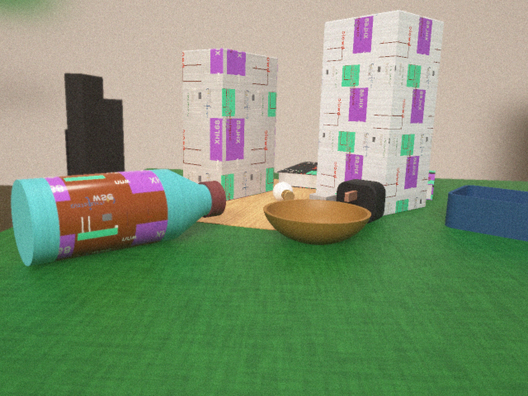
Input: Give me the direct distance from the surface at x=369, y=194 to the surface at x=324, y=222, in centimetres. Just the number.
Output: 5
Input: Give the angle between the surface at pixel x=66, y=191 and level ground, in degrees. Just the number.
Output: 40
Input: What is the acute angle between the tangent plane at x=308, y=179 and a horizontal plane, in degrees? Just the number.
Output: 88
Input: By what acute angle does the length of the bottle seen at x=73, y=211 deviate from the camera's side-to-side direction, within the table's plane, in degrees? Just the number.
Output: 40
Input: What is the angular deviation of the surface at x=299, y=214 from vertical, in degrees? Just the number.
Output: 40
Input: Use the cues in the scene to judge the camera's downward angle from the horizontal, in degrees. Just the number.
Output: 11
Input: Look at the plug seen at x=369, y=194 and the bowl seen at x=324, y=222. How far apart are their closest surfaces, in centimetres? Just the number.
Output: 1
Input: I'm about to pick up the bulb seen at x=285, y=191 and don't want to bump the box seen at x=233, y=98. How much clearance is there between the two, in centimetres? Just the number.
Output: 4
